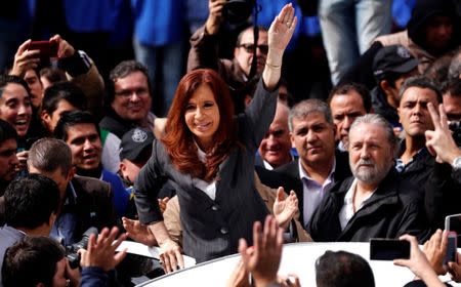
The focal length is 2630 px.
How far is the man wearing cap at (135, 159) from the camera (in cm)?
1763.8
